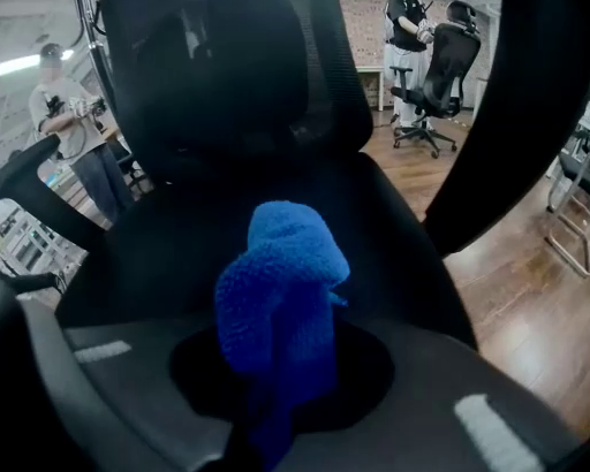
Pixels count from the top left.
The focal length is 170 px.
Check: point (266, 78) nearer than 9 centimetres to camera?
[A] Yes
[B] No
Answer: [B]
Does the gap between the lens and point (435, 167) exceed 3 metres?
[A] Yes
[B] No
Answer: [B]
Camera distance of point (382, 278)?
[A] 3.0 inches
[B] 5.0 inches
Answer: [B]
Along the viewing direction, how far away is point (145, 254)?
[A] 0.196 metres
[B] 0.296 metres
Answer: [A]
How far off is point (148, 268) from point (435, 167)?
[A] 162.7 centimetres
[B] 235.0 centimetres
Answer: [A]
